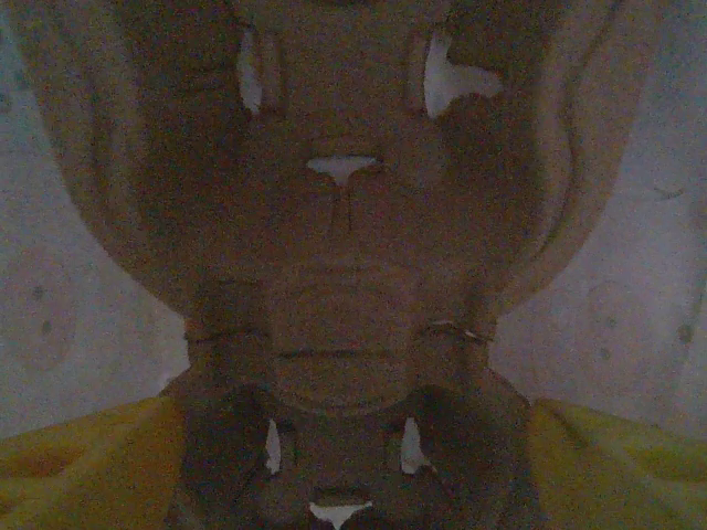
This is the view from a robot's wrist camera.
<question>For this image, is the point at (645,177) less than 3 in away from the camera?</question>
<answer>no</answer>
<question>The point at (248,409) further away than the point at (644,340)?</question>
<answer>no</answer>
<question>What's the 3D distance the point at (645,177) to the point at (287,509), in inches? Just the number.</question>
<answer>5.5</answer>
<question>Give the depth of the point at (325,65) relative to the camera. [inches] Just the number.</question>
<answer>4.2</answer>
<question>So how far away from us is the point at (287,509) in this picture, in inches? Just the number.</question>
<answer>4.1</answer>
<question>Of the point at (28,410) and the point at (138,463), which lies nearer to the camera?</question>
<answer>point at (138,463)</answer>
